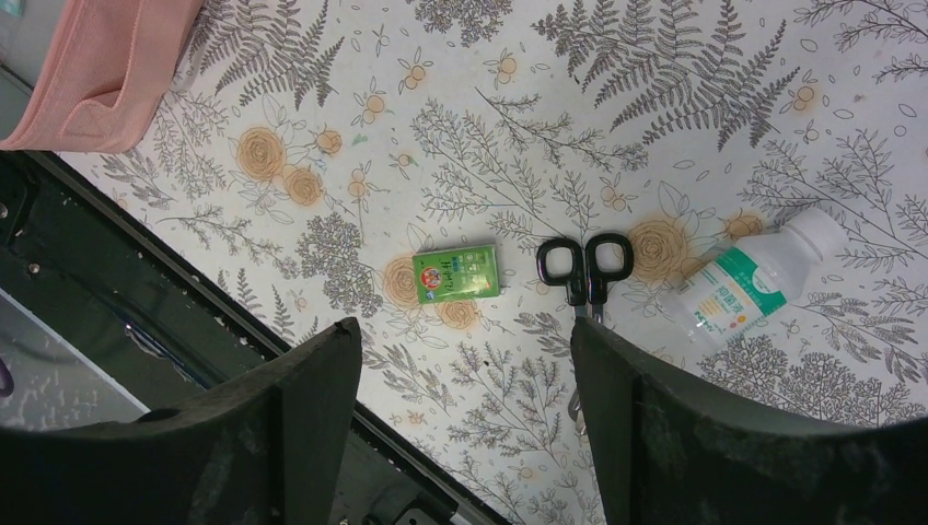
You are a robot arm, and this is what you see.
- Which half of the picture would contain the part of the gauze bag at (x=120, y=37), right or left, after a flip that keeps the top and bottom edges where they are?
[a] left
[b] right
- b
- Is the gauze bag at (x=120, y=37) farther from the left or right edge of the photo?
[a] right
[b] left
- a
